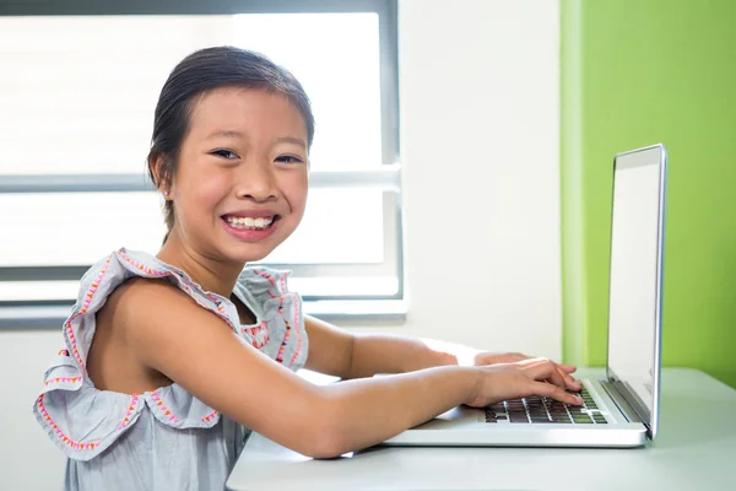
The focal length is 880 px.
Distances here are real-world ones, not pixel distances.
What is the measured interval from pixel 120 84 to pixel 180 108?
3.48ft

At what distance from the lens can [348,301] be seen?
6.58 feet

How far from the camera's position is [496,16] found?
5.86 ft

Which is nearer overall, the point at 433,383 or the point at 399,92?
the point at 433,383

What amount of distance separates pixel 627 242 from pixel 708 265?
0.41m

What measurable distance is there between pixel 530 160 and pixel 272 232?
0.80m

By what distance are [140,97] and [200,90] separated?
1058mm

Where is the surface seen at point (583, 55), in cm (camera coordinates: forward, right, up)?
(151, 37, 33)

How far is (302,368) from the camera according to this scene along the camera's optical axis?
4.45ft

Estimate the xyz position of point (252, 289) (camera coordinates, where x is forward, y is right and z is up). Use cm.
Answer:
(135, -18, -7)

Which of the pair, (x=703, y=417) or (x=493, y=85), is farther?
(x=493, y=85)

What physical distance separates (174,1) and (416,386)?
136 centimetres

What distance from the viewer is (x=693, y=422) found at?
3.53ft

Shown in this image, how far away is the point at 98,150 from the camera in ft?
7.04

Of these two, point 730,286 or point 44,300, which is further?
point 44,300

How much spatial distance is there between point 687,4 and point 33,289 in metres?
1.59

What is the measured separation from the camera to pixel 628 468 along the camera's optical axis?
874mm

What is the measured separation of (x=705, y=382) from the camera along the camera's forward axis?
1320mm

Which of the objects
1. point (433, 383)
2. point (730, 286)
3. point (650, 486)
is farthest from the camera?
point (730, 286)

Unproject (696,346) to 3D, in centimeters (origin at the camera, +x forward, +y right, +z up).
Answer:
(148, 55, -17)

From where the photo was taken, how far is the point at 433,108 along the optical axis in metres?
1.81

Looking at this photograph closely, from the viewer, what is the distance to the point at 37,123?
215cm

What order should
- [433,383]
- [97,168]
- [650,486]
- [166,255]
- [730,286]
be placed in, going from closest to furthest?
[650,486], [433,383], [166,255], [730,286], [97,168]
